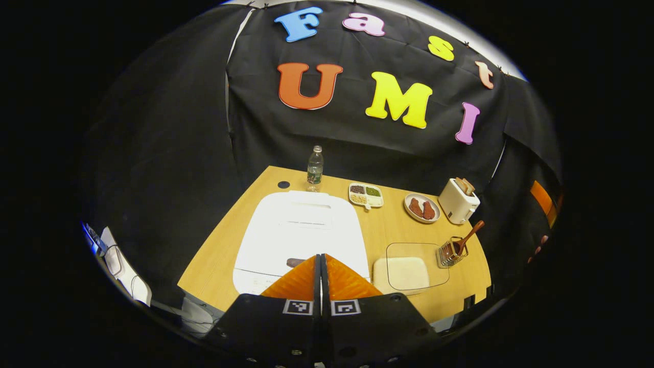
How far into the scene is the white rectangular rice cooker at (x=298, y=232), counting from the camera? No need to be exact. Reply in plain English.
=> Approximately 26cm.
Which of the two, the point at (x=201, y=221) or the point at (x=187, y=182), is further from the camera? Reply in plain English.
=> The point at (x=201, y=221) lies farther out.
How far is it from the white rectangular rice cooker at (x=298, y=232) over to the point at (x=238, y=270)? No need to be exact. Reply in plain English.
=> Close to 13cm.
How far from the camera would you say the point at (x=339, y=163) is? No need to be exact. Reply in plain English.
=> About 83cm from the camera.
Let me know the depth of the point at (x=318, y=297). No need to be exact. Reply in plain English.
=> It's about 8cm away.
